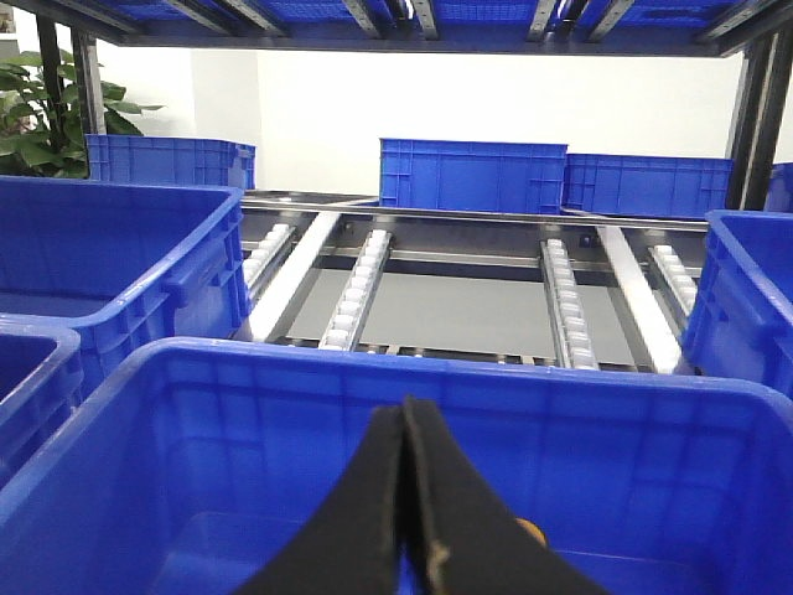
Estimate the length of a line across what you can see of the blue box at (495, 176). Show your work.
Physical size: about 38.5 cm
Opposite edges: (382, 173), (563, 179)
Size in the image = sqrt((563 - 382)^2 + (179 - 173)^2) = 181 px
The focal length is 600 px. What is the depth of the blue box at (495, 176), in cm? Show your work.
Depth = focal length * physical size / size in the image = 600 * 38.5 / 181 = 127.6 cm
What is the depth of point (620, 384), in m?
0.382
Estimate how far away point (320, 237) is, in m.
0.935
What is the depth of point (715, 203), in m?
1.503
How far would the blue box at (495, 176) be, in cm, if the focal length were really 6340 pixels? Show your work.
Depth = focal length * physical size / size in the image = 6340 * 38.5 / 181 = 1348.6 cm
